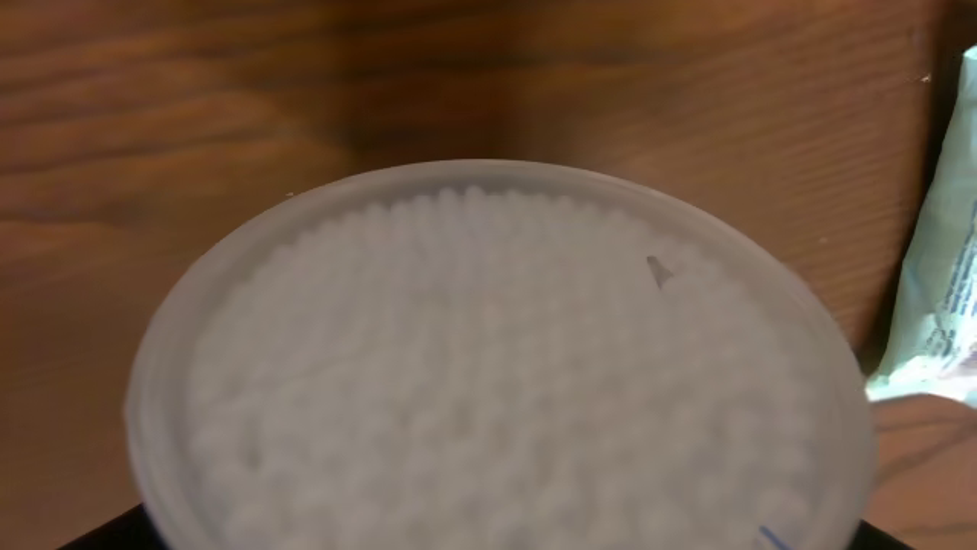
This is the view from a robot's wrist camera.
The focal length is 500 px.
[request] Am I, at my fingertips, closer than 100 mm to the pale green wipes packet?
Options: No | Yes
[reply] No
